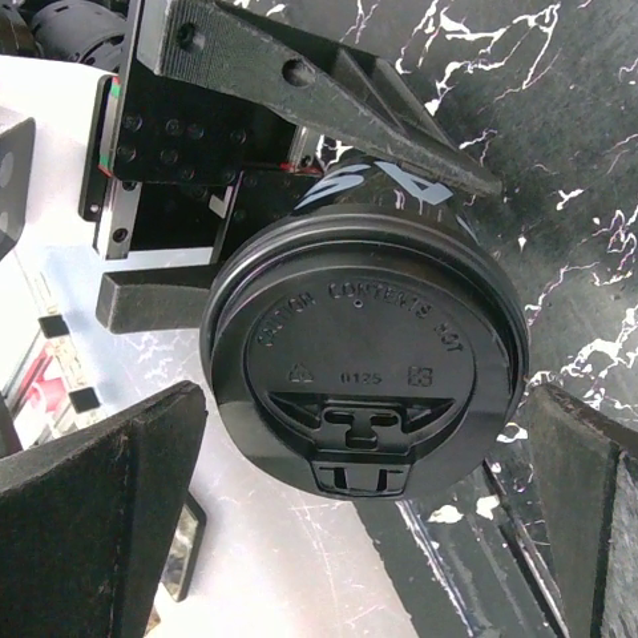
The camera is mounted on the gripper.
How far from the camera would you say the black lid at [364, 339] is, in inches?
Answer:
5.7 inches
